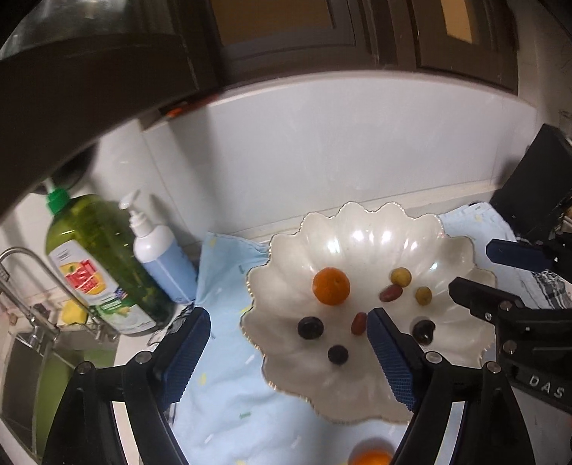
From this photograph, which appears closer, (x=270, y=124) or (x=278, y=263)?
(x=270, y=124)

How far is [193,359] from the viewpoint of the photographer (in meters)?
0.083

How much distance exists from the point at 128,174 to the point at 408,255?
1.316ft

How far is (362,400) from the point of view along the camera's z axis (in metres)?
0.157

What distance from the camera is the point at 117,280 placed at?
230mm

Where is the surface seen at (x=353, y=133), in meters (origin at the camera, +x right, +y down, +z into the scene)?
(0.088, -0.130, 0.277)

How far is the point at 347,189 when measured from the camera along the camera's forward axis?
12.97 inches

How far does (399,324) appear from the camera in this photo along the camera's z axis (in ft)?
0.772

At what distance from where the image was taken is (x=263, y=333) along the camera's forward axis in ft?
0.722

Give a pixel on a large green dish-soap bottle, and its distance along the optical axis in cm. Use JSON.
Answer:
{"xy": [98, 258], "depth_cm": 20.5}

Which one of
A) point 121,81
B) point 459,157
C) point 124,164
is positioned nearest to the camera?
point 121,81

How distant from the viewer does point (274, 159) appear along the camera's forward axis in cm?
28.7

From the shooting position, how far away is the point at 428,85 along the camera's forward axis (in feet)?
0.767

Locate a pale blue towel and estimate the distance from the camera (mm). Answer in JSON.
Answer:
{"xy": [230, 418], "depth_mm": 187}

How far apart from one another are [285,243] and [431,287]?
0.664ft

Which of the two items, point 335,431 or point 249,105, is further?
point 249,105

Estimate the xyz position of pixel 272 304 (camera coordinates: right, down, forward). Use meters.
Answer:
(-0.016, 0.083, 0.261)

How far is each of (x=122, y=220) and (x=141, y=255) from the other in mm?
56

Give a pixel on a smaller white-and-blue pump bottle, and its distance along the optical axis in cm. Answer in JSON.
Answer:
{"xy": [159, 258], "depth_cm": 26.1}

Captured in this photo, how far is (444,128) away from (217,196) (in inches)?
14.18
